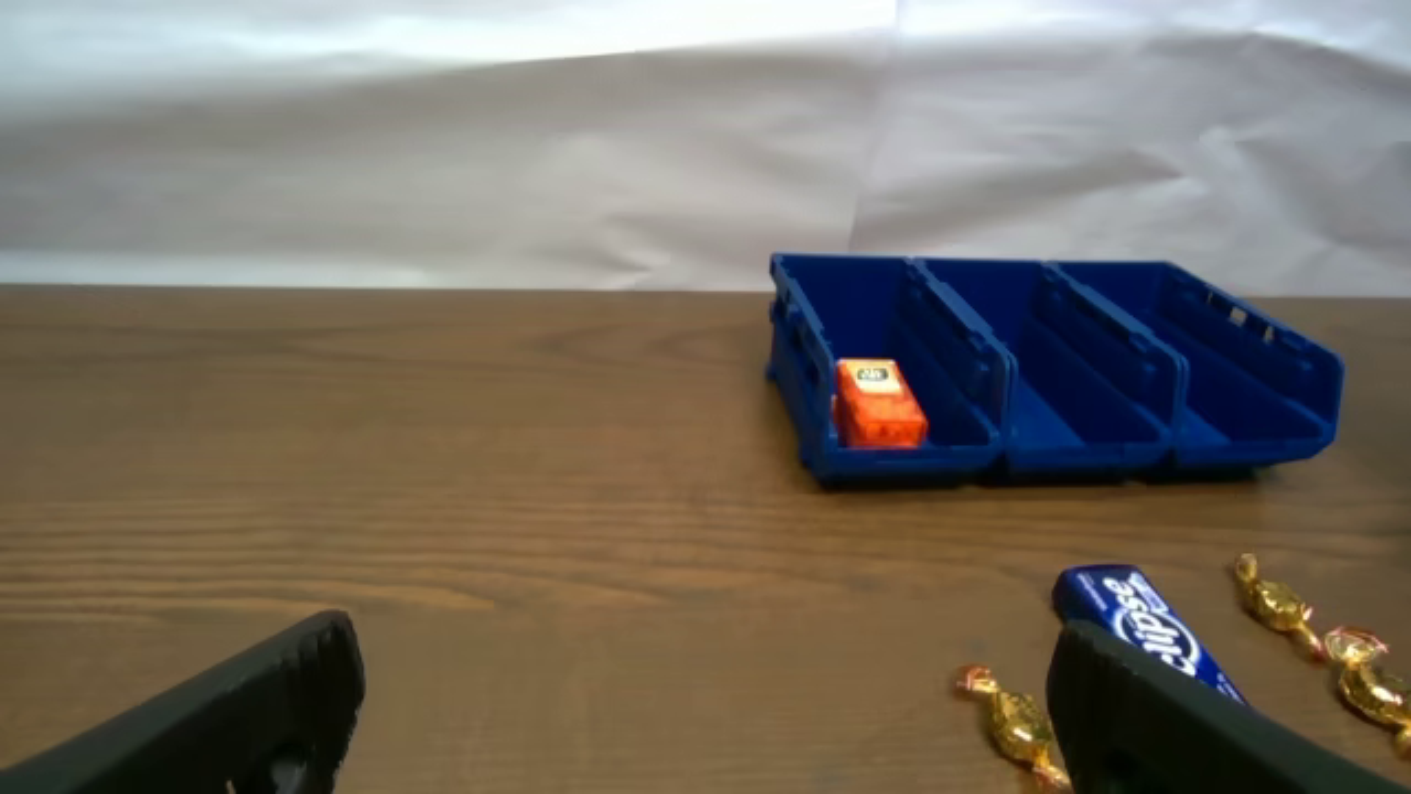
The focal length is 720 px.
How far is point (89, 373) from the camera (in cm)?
46.3
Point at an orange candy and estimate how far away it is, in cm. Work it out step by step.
Position in the image: (878, 415)
Endpoints: (836, 403), (916, 403)
Size in the image = 916 − 836 = 80 px
Real size ≈ 4.4 cm
Distance = focal length × real size / size in the image = 720 × 4.4 / 80 = 39.6 cm
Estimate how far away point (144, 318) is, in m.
0.533
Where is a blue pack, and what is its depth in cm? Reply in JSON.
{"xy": [1105, 594], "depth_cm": 31.2}
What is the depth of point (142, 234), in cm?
56.6
